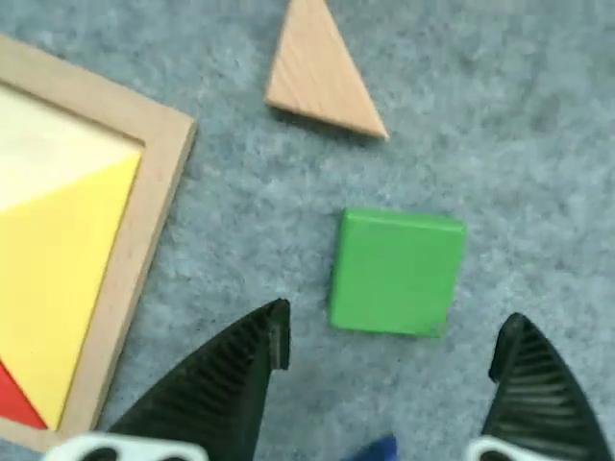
range to point x=414, y=280:
123 mm.
range to point x=176, y=291:
136 mm.
the bare-wood triangle located at x=321, y=73 camera range:
108 mm.
the bare-wood triangle located at x=321, y=73 to point x=260, y=244 straight line:
52 mm.
point x=367, y=439 depth from viewpoint:
152 mm.
range to point x=116, y=404:
149 mm.
distance from camera to point x=473, y=426:
150 mm.
point x=260, y=244 depth:
131 mm.
